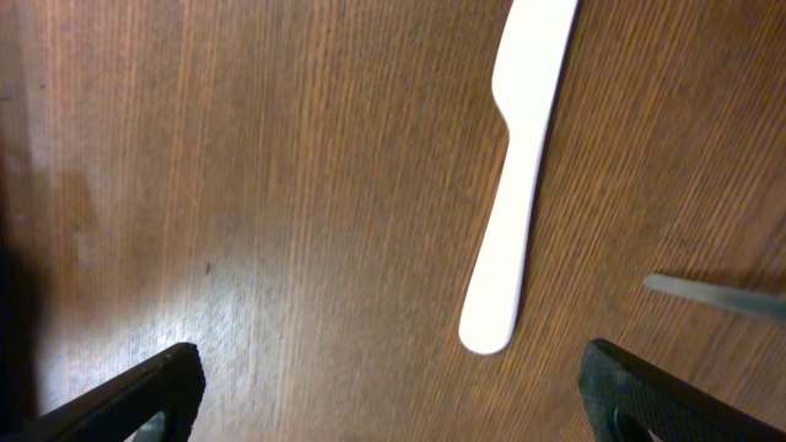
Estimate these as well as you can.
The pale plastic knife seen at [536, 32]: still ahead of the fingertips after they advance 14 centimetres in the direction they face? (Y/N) N
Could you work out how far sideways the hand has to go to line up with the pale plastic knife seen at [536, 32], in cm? Maybe 5.0 centimetres right.
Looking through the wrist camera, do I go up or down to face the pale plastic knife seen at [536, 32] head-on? The gripper should go up.
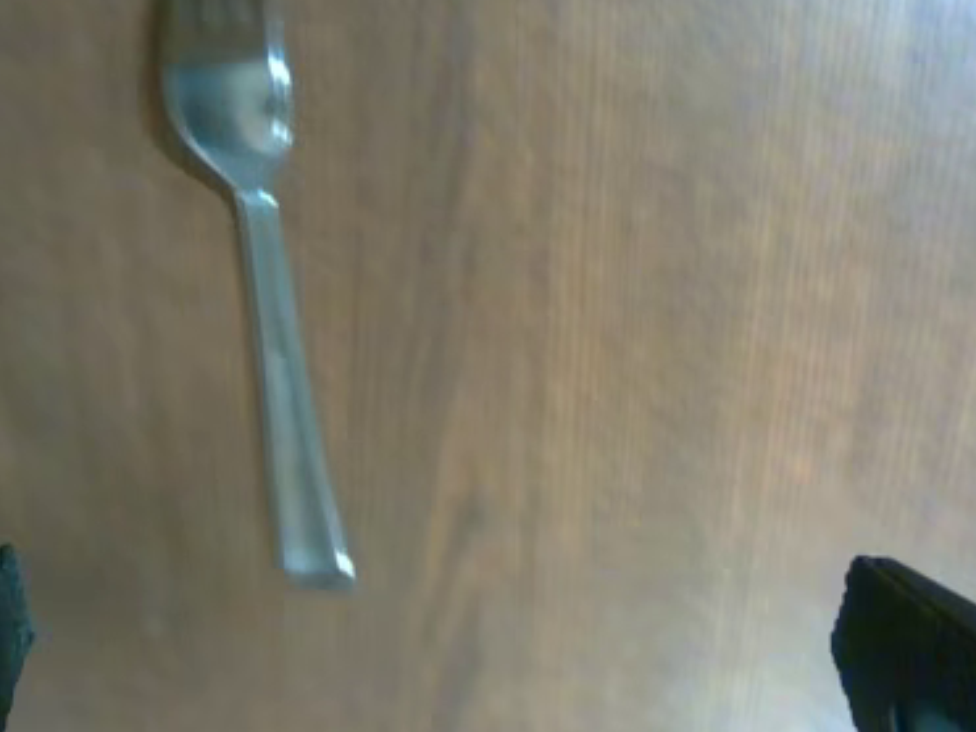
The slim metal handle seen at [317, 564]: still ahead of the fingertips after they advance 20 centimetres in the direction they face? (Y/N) N
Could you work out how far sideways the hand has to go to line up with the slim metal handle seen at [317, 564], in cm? Maybe 3.2 centimetres left.
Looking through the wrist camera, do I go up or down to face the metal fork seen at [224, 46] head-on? The gripper should go up.
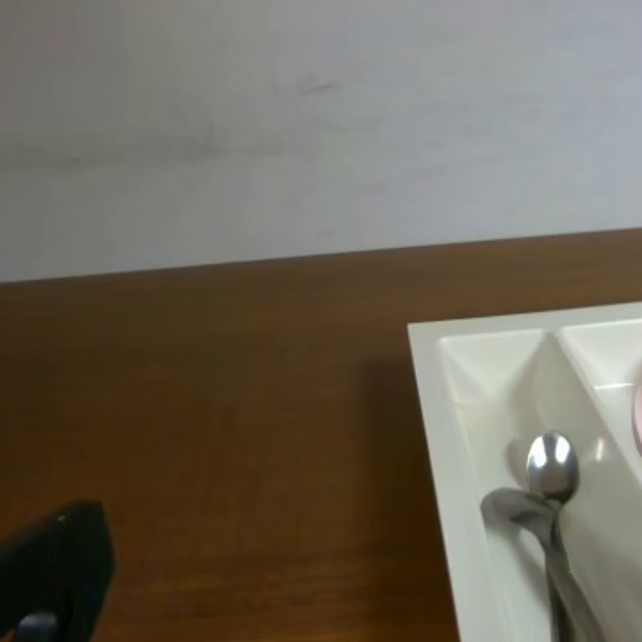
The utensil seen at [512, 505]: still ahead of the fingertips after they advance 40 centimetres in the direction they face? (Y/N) N
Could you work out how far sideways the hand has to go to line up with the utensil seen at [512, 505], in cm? Maybe 6.6 centimetres right.
